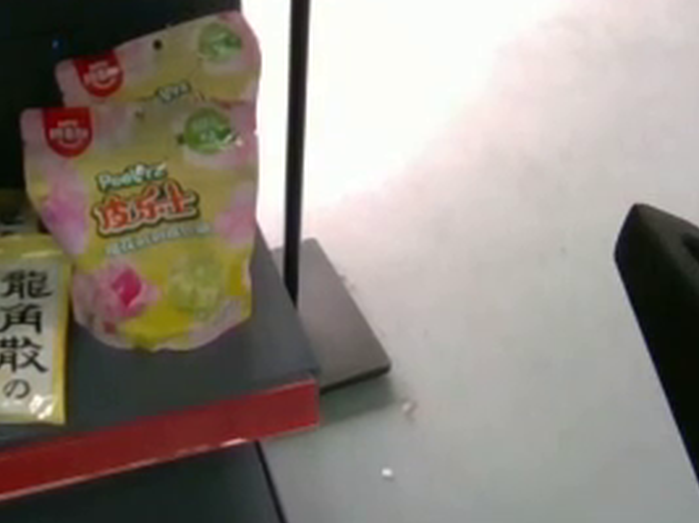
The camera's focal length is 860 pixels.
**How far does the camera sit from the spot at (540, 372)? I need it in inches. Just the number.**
55.6

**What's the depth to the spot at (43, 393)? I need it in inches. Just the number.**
25.5

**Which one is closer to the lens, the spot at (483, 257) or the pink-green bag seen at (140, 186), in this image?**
pink-green bag seen at (140, 186)

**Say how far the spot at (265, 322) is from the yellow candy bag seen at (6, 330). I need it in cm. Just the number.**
21.9

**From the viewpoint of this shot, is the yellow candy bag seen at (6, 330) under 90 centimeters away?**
Yes.

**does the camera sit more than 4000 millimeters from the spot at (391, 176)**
No.

